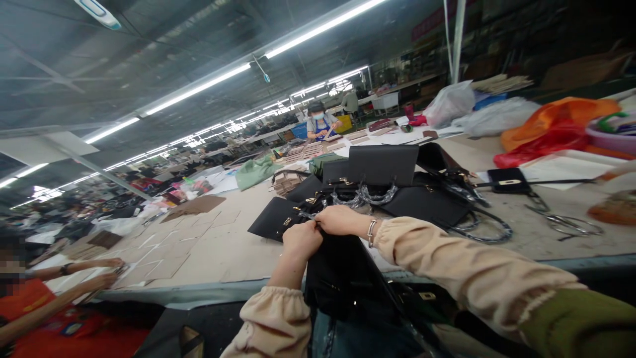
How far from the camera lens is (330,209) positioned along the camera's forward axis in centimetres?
33.8

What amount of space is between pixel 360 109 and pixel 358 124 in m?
0.65

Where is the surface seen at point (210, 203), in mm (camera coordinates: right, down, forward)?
(-852, 215, 1270)

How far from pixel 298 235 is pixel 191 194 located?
1.71 metres

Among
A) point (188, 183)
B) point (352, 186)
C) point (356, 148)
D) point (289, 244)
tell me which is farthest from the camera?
point (188, 183)

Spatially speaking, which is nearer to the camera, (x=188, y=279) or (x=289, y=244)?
(x=289, y=244)

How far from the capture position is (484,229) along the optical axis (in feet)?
1.44

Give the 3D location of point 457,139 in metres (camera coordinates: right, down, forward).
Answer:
(0.856, -0.347, 0.910)

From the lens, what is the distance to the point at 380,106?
411.7 cm

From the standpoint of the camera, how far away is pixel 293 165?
135.4 cm

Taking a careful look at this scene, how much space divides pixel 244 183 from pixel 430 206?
4.254 ft

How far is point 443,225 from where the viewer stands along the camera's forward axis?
450 millimetres

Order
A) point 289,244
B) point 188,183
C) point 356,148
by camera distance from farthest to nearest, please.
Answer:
point 188,183, point 356,148, point 289,244

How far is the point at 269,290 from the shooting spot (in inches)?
9.21

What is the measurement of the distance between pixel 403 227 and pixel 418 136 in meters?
1.21

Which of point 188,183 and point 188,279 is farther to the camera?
point 188,183

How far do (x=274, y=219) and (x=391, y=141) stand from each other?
1090 mm

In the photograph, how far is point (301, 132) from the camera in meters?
3.88

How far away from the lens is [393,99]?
3.87 metres

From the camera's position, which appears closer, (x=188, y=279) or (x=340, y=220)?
(x=340, y=220)

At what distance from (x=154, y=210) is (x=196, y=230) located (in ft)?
3.59

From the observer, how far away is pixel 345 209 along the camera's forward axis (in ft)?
1.09

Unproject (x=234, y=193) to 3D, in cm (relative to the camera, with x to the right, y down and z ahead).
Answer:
(-67.8, 11.2, 131.5)
